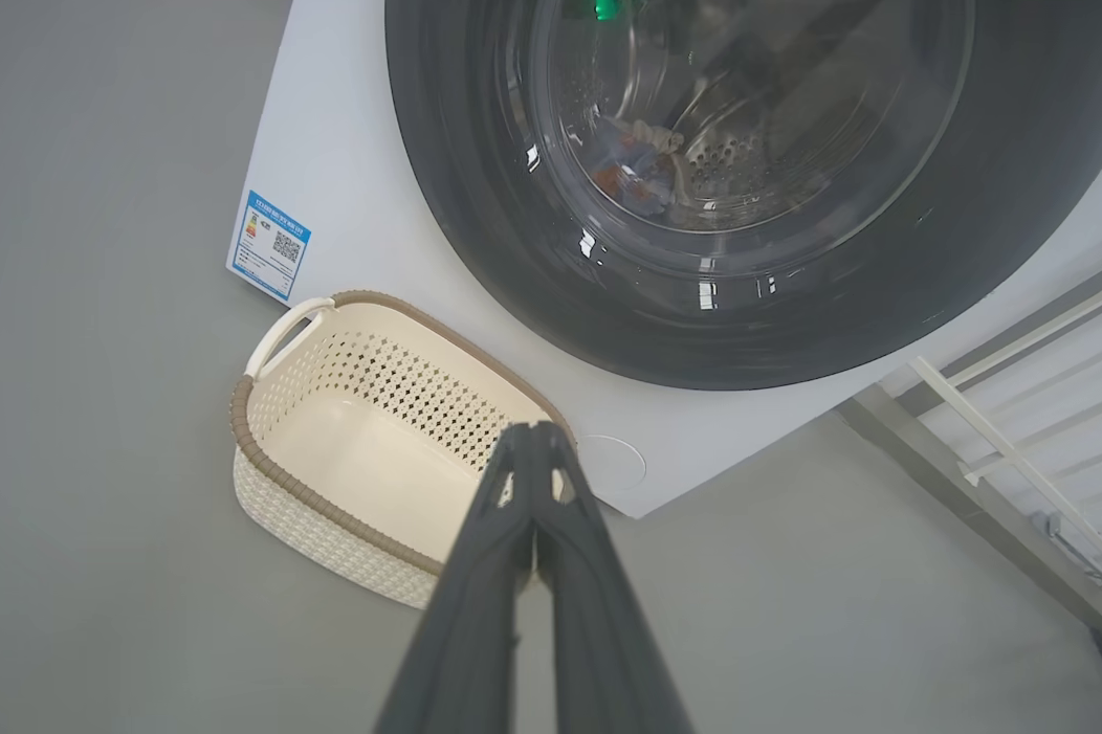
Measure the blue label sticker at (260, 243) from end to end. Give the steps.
True size ≈ 7.1 cm
Edge pixels: (238, 235), (302, 258)
Apparent size = sqrt((302 - 238)^2 + (258 - 235)^2) = 68 px
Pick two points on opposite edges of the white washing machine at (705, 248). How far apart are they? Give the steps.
True size ≈ 75.5 cm
Edge pixels: (230, 248), (1088, 248)
Apparent size = 1088 - 230 = 858 px
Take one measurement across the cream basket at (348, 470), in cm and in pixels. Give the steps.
True size ≈ 23.7 cm
Edge pixels: (291, 546), (452, 332)
Apparent size = sqrt((452 - 291)^2 + (546 - 332)^2) = 268 px
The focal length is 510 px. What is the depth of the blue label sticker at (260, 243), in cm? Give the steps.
Depth = focal length * true size / apparent size = 510 * 7.1 / 68 = 53.2 cm
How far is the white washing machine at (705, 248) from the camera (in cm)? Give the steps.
Depth = focal length * true size / apparent size = 510 * 75.5 / 858 = 44.9 cm
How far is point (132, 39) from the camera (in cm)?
67.4
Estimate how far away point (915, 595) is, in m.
1.052
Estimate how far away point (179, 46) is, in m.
0.723
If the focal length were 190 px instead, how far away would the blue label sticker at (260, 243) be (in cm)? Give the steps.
Depth = focal length * true size / apparent size = 190 * 7.1 / 68 = 19.8 cm
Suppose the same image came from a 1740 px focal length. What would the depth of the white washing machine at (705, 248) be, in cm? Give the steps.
Depth = focal length * true size / apparent size = 1740 * 75.5 / 858 = 153.1 cm
